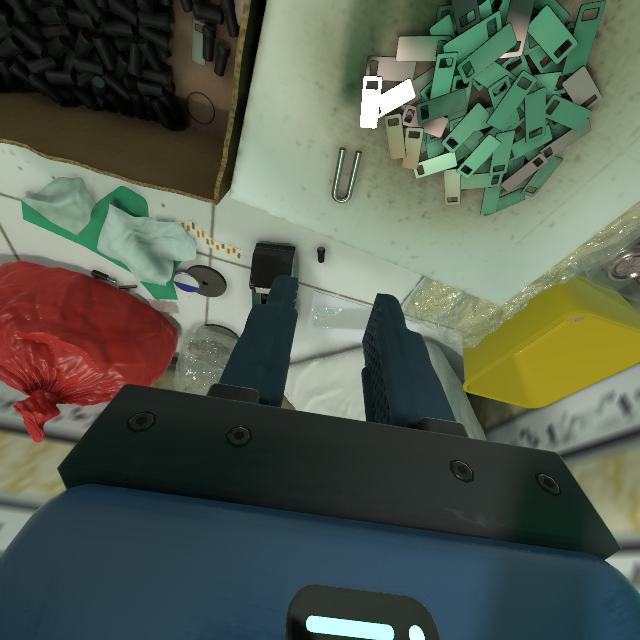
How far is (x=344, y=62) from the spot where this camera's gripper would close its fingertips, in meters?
0.16

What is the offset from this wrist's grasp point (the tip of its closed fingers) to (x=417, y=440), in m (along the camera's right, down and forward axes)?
(0.014, 0.030, -0.087)

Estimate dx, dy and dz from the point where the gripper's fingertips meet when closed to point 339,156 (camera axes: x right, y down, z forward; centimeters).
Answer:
(0.9, -11.7, 8.4)

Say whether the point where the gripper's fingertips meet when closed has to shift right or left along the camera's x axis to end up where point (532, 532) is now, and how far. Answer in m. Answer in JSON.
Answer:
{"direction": "right", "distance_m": 0.030}

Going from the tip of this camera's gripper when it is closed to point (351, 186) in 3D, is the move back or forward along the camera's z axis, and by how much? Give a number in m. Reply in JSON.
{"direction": "forward", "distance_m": 0.100}

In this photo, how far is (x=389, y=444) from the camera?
64mm

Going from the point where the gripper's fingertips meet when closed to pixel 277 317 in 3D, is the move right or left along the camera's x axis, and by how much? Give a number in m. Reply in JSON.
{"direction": "left", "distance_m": 0.021}

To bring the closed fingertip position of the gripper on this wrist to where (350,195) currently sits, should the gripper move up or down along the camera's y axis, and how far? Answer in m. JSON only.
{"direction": "up", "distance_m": 0.097}

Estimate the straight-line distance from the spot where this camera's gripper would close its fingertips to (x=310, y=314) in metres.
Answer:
0.39

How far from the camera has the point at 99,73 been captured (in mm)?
277

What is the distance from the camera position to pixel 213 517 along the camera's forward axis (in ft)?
0.15

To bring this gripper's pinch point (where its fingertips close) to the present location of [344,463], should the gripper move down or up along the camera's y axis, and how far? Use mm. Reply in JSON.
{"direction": "down", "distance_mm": 31}

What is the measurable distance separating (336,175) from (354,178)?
1.4cm

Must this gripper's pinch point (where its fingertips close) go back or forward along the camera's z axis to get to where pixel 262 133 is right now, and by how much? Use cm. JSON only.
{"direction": "forward", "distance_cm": 8.1}

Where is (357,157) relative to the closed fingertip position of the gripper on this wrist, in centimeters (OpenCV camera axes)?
(2.2, -11.5, 8.3)

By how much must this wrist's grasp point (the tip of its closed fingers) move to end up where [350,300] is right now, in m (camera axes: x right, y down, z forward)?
(0.043, -0.027, 0.358)

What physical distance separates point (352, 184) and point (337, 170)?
0.02m

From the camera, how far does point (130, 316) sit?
1.715ft

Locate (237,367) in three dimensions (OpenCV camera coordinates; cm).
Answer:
(-2.3, 1.3, 8.8)

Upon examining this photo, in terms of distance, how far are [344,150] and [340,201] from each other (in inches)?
1.58
